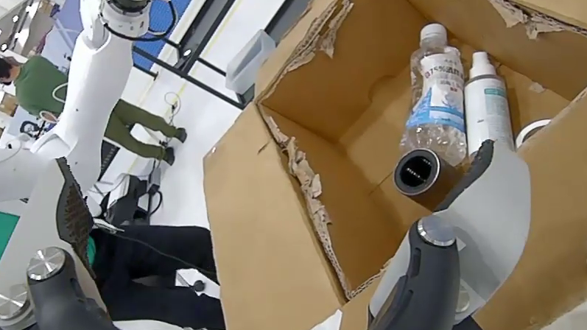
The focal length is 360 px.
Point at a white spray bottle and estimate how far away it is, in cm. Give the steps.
Location: (487, 102)
Edges: (464, 104), (507, 101)
Size in the image = √((507 − 464)² + (104 − 101)²) = 43 px
Real size ≈ 4.0 cm
Depth = focal length × real size ÷ size in the image = 360 × 4.0 ÷ 43 = 33.5 cm
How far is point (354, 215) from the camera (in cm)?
36.3
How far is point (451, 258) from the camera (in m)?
0.07
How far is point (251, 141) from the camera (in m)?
0.45
